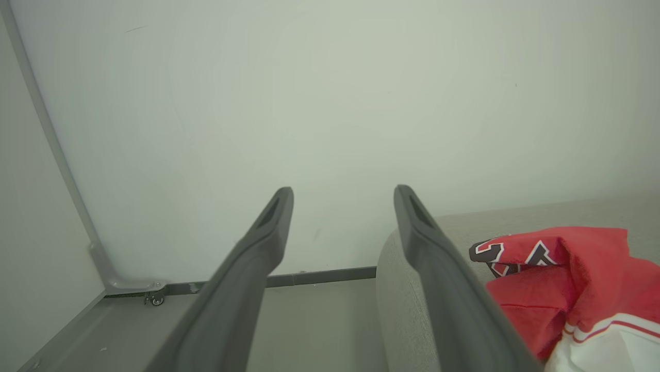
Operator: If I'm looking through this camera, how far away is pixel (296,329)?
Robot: Approximately 0.792 metres
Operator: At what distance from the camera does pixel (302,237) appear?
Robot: Approximately 0.903 metres
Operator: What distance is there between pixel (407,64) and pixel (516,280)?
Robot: Approximately 0.626 metres
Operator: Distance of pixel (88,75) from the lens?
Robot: Approximately 0.717 metres
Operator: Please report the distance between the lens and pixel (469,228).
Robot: Approximately 0.497 metres
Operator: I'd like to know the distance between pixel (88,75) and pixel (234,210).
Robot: Approximately 0.566 metres
